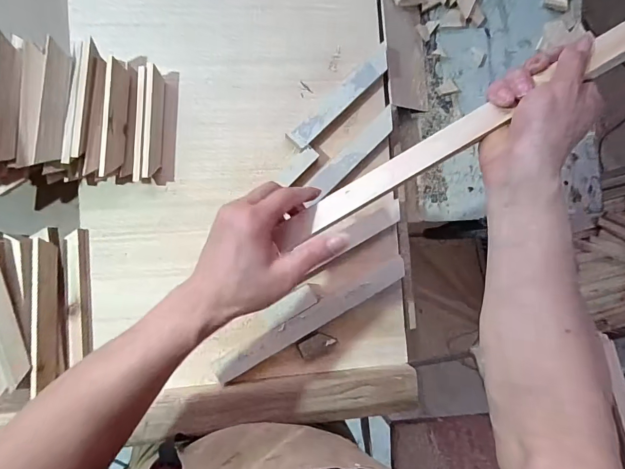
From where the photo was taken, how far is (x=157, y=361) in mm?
305

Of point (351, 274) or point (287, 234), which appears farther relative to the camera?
point (351, 274)

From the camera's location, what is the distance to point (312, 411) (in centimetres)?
48.0

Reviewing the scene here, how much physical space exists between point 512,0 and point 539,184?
21.43 inches

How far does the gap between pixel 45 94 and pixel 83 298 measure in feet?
0.82

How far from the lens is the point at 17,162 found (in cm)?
42.5

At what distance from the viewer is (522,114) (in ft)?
1.06

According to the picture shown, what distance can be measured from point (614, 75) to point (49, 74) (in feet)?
8.12

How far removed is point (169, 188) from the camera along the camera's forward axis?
0.51m

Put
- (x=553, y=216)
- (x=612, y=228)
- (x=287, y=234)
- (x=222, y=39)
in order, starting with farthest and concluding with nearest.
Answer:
(x=612, y=228)
(x=222, y=39)
(x=287, y=234)
(x=553, y=216)

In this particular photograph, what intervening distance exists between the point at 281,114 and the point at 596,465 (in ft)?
1.63

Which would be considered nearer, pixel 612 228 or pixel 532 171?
pixel 532 171

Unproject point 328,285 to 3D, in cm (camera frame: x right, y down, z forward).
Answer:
(2.2, 7.0, 51.5)

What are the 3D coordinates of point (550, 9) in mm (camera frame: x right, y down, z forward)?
(429, -407, 679)

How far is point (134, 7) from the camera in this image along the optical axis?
1.674 ft

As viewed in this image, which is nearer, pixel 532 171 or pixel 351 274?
pixel 532 171

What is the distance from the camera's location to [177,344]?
0.31 meters

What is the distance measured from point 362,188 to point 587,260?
126.2 centimetres

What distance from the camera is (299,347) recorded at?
1.653ft

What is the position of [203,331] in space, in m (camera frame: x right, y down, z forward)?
(-0.091, 0.081, 0.317)

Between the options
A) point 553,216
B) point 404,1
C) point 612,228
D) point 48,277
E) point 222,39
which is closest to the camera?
point 553,216

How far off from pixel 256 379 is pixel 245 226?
0.894 feet

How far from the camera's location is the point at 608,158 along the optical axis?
71.79 inches
